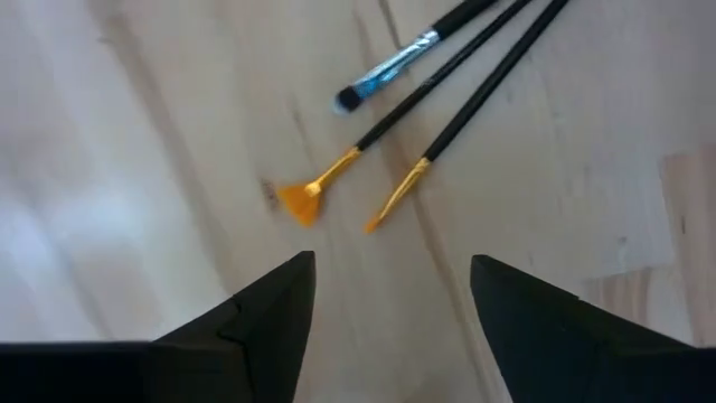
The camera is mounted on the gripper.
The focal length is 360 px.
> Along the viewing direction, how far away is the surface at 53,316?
22.9 centimeters.
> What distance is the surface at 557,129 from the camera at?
15.6 centimeters.
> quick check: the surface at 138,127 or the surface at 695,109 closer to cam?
The surface at 695,109.
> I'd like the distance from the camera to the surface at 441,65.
15.7 centimeters.
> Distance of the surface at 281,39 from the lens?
16.5 centimeters.
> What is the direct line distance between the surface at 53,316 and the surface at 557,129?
30.9 centimeters.
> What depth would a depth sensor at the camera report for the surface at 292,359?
8.5 centimeters.
